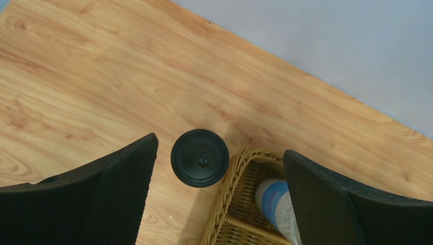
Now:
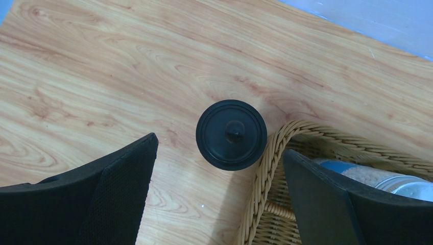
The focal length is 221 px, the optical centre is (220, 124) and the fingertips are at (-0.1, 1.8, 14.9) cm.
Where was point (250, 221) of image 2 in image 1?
[212, 231]
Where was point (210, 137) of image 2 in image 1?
[182, 158]
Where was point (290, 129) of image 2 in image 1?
[250, 154]
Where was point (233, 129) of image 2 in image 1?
[201, 156]
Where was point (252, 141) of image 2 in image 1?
[216, 164]
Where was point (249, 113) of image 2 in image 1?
[216, 141]
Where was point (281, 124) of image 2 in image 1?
[243, 148]
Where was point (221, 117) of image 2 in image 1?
[193, 144]
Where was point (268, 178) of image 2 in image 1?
[229, 194]
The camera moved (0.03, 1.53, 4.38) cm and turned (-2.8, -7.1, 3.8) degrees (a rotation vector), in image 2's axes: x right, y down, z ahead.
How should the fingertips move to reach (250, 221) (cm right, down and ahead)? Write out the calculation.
Same point in image 1: (212, 231)
Lens distortion: small
With the camera's turn undone = (212, 231) rotated by (2.8, 7.1, -3.8) degrees = (246, 218)
Disparity in x = 246 - 250 = -4 px, too small to triangulate
Depth by eye ≈ 22.6 cm
Right of the camera = (x - centre x) * depth / focal length = (250 - 220) * 22.6 / 221 = 3.1 cm
Down from the camera = (y - centre y) * depth / focal length = (221 - 124) * 22.6 / 221 = 9.9 cm
Offset = (right, down, depth) - fingertips = (3.1, 9.9, 22.6) - (-0.1, 1.8, 14.9) = (3.2, 8.1, 7.7) cm
Between the fingers? no
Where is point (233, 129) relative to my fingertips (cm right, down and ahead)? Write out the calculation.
Same point in image 1: (201, 156)
Lens distortion: small, but the point shifts too little to triangulate reliably
Depth by eye ≈ 18.4 cm
Right of the camera = (x - centre x) * depth / focal length = (233 - 220) * 18.4 / 221 = 1.1 cm
Down from the camera = (y - centre y) * depth / focal length = (129 - 124) * 18.4 / 221 = 0.4 cm
Offset = (right, down, depth) - fingertips = (1.1, 0.4, 18.4) - (-0.1, 1.8, 14.9) = (1.2, -1.4, 3.5) cm
Between the fingers? no
